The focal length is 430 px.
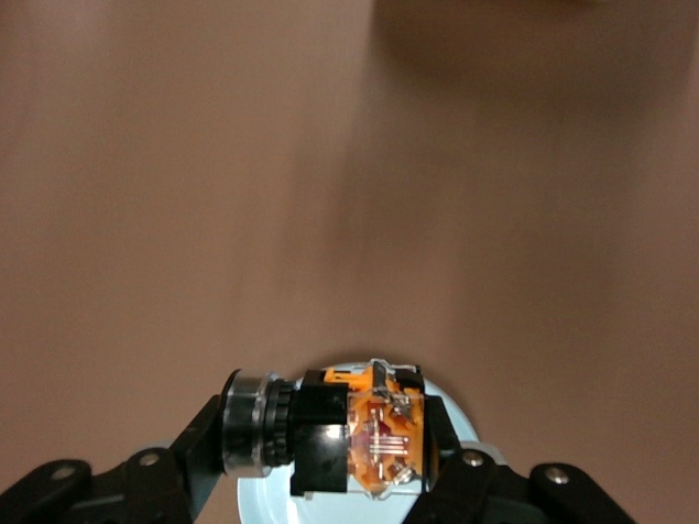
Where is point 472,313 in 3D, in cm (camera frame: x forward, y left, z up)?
(33.3, -9.6, -4.0)

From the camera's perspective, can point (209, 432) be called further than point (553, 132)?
No

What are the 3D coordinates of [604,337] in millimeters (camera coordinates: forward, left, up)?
(331, -201, -59)

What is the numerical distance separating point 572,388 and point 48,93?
0.476 m

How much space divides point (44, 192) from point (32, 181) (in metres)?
0.013

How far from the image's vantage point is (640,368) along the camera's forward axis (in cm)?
33.0

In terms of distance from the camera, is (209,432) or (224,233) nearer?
(209,432)

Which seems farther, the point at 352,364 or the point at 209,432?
the point at 352,364

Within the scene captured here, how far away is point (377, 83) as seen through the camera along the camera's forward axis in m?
0.338

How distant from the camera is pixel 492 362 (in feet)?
1.087

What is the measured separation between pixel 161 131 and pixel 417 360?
271mm

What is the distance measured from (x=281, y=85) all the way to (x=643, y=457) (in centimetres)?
40.9

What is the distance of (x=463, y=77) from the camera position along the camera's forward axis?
0.337 metres

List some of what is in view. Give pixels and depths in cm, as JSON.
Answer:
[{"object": "black stubby orange switch", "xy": [339, 440], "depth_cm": 12.7}]

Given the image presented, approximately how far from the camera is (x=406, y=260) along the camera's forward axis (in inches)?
13.15

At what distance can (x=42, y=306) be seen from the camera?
336 millimetres

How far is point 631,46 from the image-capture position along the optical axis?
13.24 inches

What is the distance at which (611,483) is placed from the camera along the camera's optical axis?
328mm
